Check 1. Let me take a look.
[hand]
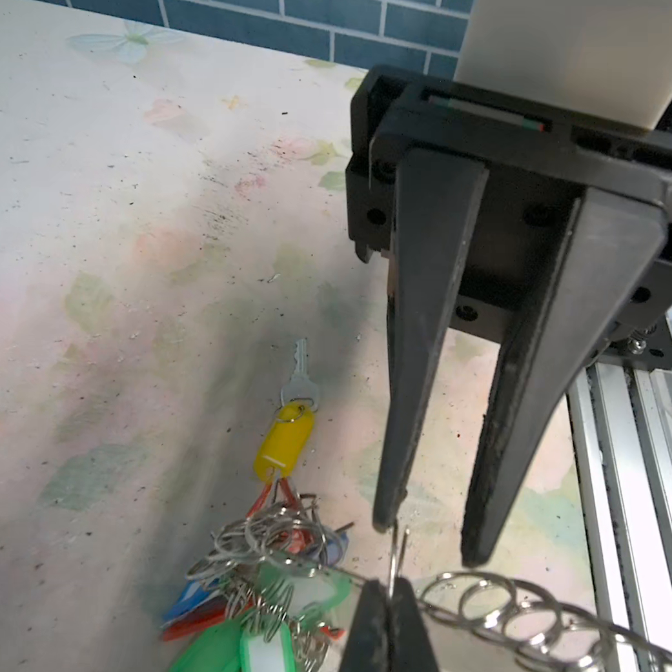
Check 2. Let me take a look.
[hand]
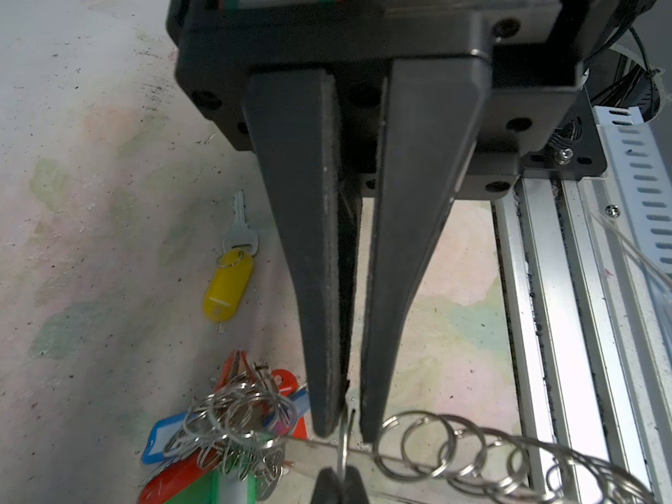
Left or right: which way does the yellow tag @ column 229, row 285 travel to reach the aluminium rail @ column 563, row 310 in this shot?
right
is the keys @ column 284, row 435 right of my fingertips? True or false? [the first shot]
false
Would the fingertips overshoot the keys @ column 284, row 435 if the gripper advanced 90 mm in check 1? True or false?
false
